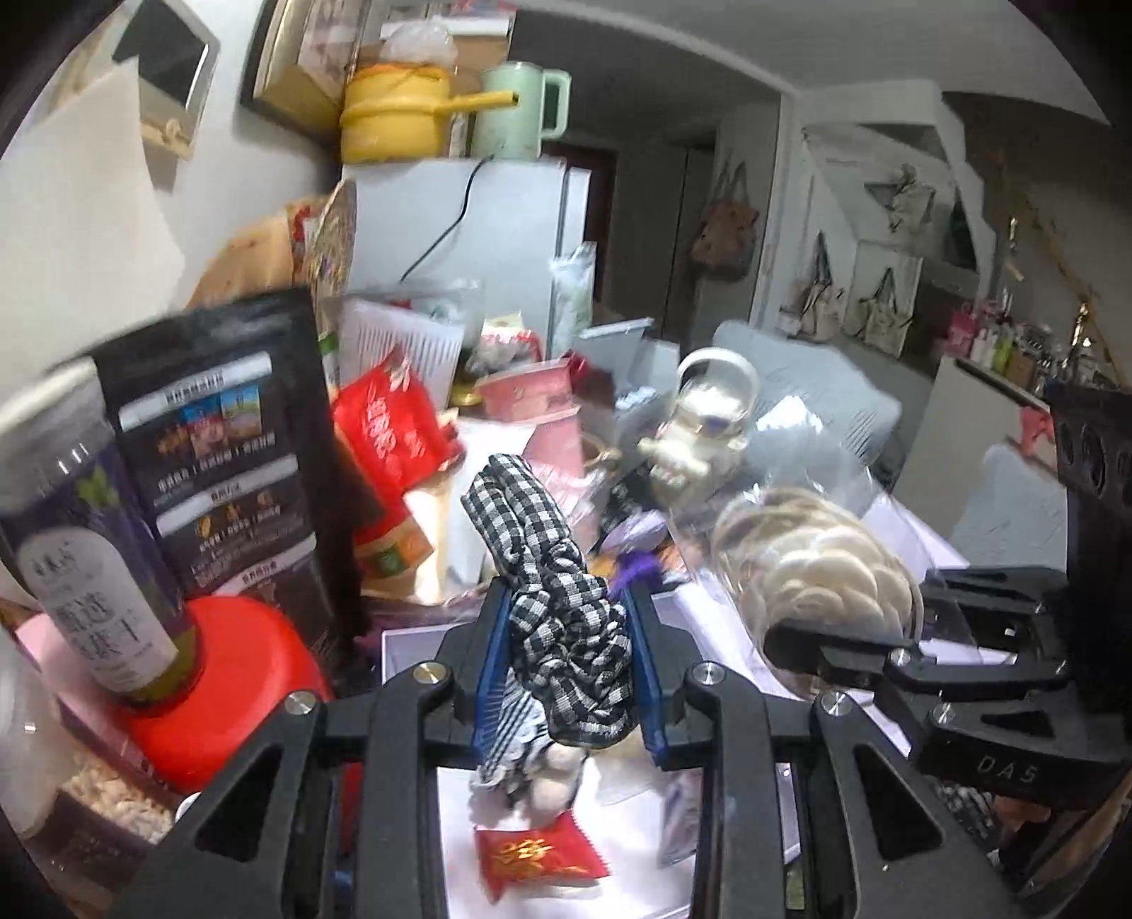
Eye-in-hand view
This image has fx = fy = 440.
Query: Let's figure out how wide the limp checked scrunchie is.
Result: I'd estimate 26 mm.
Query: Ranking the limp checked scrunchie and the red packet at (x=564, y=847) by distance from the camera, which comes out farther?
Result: That would be the red packet.
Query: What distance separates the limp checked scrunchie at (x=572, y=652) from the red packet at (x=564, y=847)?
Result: About 174 mm.
